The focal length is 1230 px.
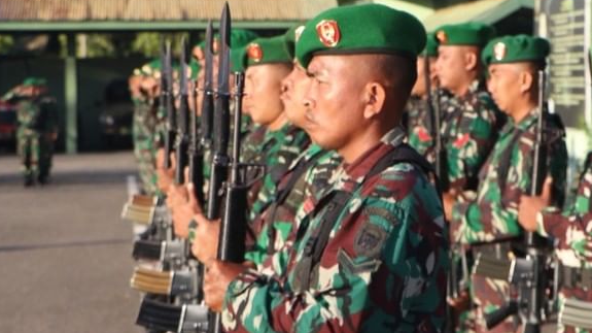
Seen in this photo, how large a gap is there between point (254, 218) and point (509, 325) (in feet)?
6.15

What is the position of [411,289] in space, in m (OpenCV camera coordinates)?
(0.28, 0.30, 2.97)

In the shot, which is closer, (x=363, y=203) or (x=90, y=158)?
(x=363, y=203)

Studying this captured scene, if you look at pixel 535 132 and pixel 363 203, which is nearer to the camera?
pixel 363 203

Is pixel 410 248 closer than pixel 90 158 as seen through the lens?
Yes

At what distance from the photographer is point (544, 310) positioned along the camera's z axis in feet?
19.3

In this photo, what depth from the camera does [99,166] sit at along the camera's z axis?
27465 mm

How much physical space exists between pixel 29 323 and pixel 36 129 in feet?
41.8

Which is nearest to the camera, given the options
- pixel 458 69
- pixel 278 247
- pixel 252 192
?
pixel 278 247

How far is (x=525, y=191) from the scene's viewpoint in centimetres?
592

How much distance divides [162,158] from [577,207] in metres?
4.28

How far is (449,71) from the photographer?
7.48m

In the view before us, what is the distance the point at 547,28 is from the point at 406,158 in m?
12.8

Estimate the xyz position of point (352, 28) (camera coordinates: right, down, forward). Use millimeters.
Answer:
(145, -352, 3123)

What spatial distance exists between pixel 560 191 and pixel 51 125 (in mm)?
17598

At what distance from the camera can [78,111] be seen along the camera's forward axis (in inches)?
1313

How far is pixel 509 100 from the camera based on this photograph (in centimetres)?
626

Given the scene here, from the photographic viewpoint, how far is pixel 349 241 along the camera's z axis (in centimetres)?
296

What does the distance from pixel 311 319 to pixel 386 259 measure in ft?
0.75

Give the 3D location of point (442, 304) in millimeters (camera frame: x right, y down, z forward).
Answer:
(372, 351, 3104)

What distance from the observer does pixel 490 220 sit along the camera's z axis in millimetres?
6081

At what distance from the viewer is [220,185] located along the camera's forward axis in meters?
3.89

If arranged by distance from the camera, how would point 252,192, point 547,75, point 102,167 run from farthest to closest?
point 102,167 > point 547,75 > point 252,192
